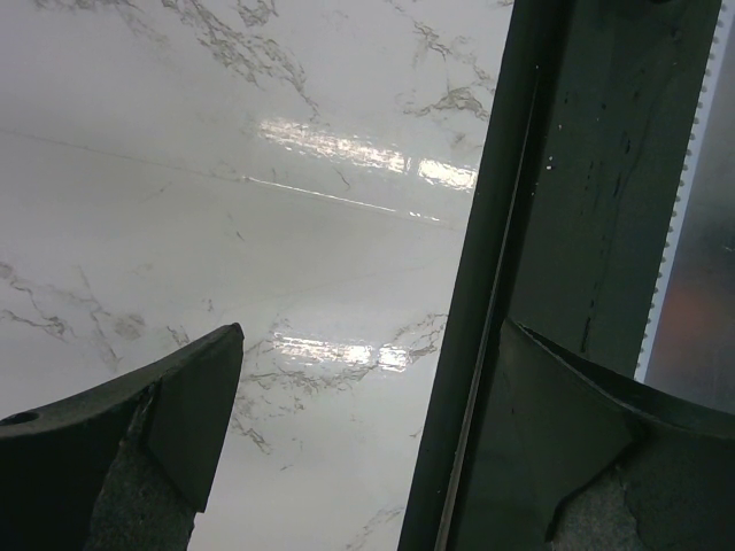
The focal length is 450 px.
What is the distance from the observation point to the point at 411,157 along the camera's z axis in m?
0.250

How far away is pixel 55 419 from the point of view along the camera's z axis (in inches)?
2.89

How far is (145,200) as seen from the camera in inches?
8.30

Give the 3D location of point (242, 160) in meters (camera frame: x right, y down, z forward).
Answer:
(-0.065, -0.058, 0.222)

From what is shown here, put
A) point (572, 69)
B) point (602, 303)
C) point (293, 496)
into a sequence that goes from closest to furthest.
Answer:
point (293, 496) → point (572, 69) → point (602, 303)

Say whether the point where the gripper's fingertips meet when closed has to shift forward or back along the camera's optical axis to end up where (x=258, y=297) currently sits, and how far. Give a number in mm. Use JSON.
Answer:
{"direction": "forward", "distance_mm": 84}

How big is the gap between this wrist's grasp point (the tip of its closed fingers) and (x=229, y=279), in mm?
107

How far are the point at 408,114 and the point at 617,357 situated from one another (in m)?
0.217

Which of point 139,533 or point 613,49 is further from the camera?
point 613,49

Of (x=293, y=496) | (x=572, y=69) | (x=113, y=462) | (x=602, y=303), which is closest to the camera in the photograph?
(x=113, y=462)

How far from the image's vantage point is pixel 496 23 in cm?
25.7

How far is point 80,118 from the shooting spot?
198 millimetres

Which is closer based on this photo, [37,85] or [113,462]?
[113,462]

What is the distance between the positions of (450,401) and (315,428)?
0.087 meters

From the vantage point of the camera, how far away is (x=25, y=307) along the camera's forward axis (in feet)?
0.659

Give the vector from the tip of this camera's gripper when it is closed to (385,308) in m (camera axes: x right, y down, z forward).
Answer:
(0.008, -0.001, 0.107)

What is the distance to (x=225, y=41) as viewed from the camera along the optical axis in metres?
0.213

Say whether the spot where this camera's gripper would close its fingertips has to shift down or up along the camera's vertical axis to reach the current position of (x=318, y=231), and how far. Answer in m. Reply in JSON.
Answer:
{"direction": "up", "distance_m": 0.043}

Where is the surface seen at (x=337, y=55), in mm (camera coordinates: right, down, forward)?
(-19, -114, 230)

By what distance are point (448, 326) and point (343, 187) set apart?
0.104 metres

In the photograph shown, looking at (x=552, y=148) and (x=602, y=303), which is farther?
(x=602, y=303)

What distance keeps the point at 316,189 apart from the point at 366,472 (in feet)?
0.545

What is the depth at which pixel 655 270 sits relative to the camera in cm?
31.0

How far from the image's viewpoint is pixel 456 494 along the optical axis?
29.2 centimetres

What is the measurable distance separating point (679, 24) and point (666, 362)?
0.231 meters

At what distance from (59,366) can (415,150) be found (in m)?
0.208

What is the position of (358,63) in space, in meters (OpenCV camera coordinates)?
(-0.008, -0.112, 0.234)
